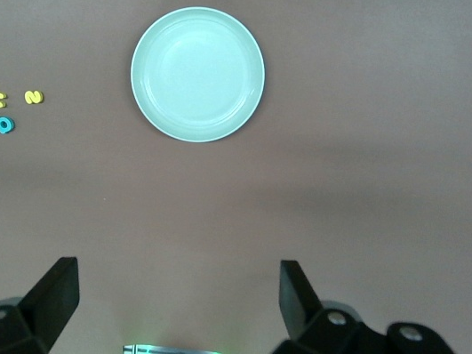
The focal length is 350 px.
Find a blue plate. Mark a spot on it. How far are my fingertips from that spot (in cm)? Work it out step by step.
Where the fingertips would meet: at (182, 267), depth ≈ 16.4 cm
Blue plate: at (197, 62), depth ≈ 52.7 cm
Forward = object depth − fingertip depth = 52.7 − 16.4 = 36.3 cm
Right of the fingertips ≈ 0.0 cm
Down from the fingertips ≈ -18.1 cm
Total distance = √(forward² + right² + down²) = √(36.3² + 0.0² + (-18.1)²) = 40.6 cm
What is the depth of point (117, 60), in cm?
53.2
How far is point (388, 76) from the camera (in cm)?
53.3
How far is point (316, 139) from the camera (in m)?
0.558
